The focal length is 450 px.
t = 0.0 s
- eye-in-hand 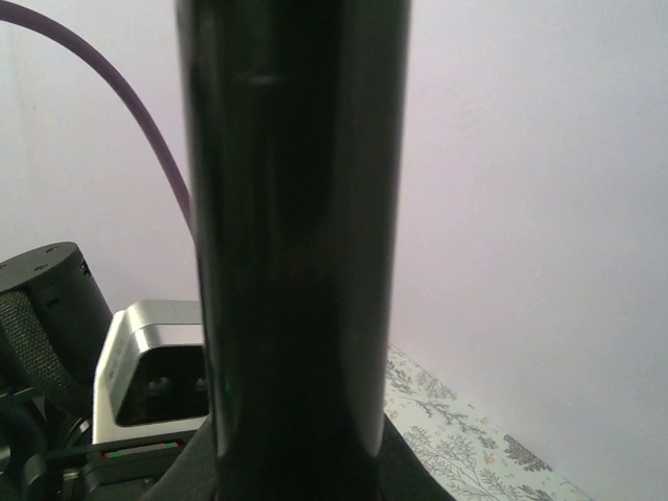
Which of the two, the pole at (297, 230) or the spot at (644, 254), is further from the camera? the spot at (644, 254)
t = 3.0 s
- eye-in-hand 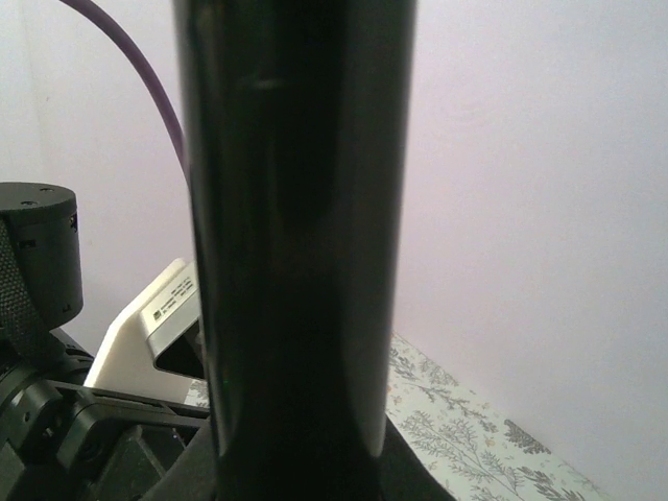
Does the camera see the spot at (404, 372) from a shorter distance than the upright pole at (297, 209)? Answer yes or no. no
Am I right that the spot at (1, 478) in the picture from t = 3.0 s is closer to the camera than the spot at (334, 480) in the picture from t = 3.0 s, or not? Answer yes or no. no
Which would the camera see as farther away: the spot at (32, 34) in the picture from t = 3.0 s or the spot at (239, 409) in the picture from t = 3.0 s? the spot at (32, 34) in the picture from t = 3.0 s
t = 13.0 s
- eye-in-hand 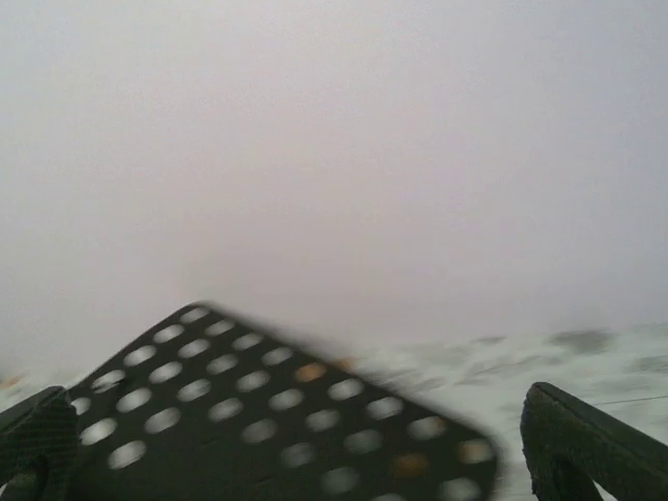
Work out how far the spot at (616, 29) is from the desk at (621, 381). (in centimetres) 30.5 cm
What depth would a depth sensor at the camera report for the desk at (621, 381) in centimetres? 43.9 cm
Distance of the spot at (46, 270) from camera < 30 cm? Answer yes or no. no
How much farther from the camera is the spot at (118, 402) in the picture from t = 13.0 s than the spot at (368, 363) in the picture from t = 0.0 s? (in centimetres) 37.3 cm
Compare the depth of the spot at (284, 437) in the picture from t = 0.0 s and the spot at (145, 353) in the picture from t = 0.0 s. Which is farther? the spot at (145, 353) in the picture from t = 0.0 s
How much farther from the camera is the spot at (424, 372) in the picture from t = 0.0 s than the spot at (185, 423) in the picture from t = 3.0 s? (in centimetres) 50.3 cm
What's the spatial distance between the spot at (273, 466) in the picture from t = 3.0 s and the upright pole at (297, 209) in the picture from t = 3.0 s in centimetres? 3.8 cm
